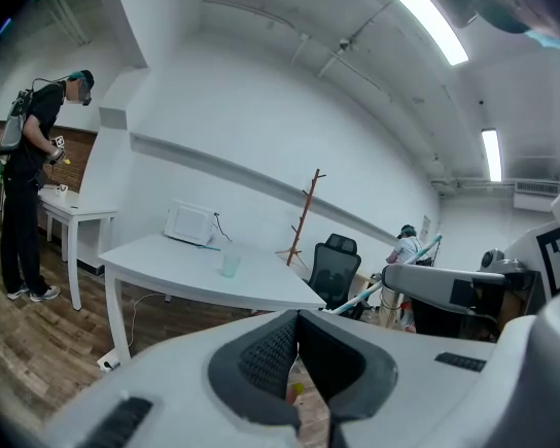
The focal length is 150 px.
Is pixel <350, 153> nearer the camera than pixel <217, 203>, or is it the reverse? Pixel <217, 203>
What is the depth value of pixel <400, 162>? Approx. 7.1 ft
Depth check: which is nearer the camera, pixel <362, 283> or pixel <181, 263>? Pixel <181, 263>
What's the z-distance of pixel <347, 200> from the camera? Approx. 6.0 ft
